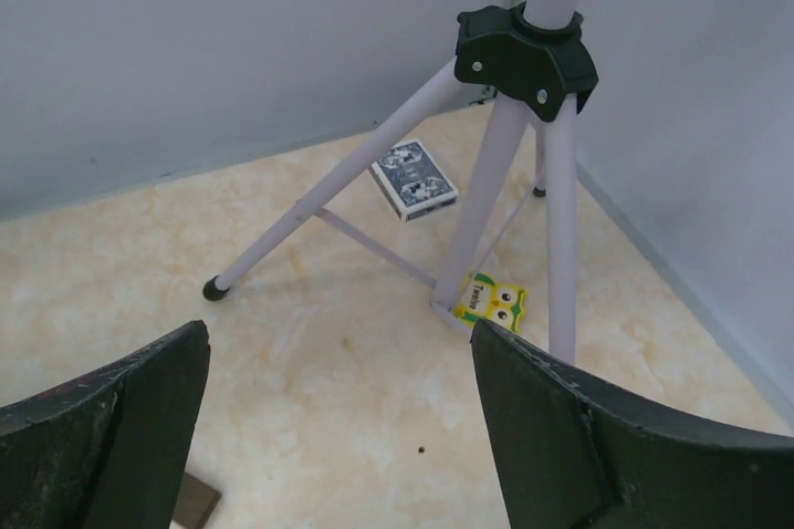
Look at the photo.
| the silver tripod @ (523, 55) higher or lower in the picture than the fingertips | higher |
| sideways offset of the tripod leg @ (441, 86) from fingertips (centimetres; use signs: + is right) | 5 |
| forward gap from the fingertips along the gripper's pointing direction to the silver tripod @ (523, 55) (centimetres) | 12 |
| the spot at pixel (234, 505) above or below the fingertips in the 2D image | below |
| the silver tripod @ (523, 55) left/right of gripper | right |
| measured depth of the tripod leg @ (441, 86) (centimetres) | 23 |
